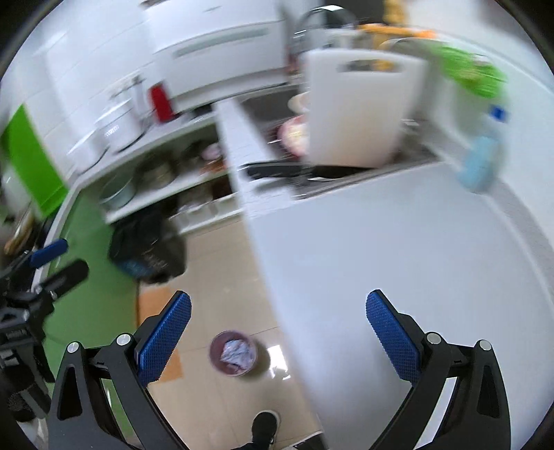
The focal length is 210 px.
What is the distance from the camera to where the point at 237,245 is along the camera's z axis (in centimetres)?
135.9

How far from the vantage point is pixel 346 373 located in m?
0.19

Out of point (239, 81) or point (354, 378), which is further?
point (239, 81)

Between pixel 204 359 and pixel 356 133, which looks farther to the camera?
pixel 204 359

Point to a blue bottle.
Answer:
(481, 155)

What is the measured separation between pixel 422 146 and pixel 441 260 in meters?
0.32

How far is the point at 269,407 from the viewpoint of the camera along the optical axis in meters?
0.76

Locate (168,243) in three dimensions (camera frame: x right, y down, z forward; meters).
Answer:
(-0.662, 0.049, 1.158)

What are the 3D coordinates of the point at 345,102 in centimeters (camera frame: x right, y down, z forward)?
(10.4, -20.9, 27.9)

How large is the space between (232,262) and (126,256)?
65.9 centimetres

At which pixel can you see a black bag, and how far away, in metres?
[149, 245], 1.015 metres

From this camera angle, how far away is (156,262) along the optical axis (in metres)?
1.12

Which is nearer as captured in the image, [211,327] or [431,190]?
[431,190]

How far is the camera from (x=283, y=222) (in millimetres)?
332

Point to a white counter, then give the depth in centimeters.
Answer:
(398, 262), 26.3 centimeters

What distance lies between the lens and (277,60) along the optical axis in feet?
2.39

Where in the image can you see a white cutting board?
(360, 110)

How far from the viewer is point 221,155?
111.1 cm

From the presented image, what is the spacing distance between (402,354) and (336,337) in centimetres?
17.0

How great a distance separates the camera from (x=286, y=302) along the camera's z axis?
0.26m

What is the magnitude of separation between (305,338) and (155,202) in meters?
1.36
